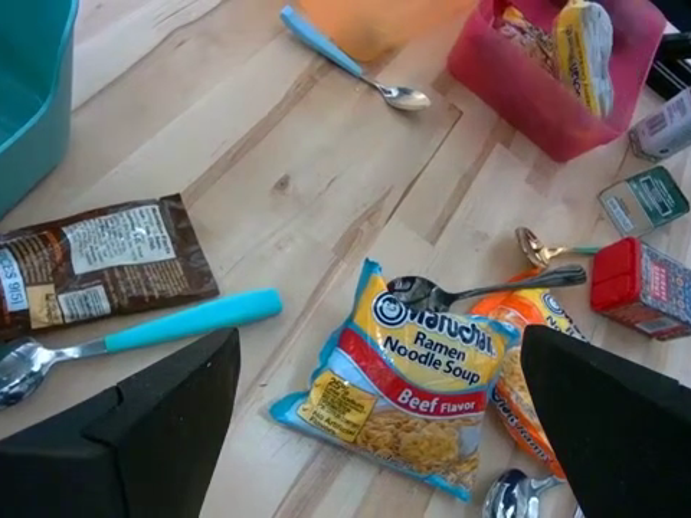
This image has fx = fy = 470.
Q1. What's the z-distance of the beef ramen packet @ <416, 376> from the camera, in centimeters?
A1. 27.7 cm

Q2. Quick one: depth of the spot at pixel <518, 367>, in centimeters?
A2. 33.7 cm

Q3. What's the z-distance of the brown sachet @ <92, 259> from the camera, in centimeters?
A3. 27.4 cm

Q4. Give the depth of the spot at pixel <654, 82> relative to the camera. [centimeters]
A4. 61.7 cm

Q5. Could you estimate how far the spot at pixel <389, 268> is from the camera, in centimeters?
A5. 36.6 cm

Q6. Ranking the blue-handled spoon @ <105, 346> and the spot at pixel <303, 53> by distance from the camera, which comes out farther?
A6. The spot at pixel <303, 53>

Q7. The spot at pixel <215, 350>: more than 20 cm from the lens or not?
A7. No

Q8. Distance of the spot at pixel <328, 183> from camera < 19 cm?
A8. No

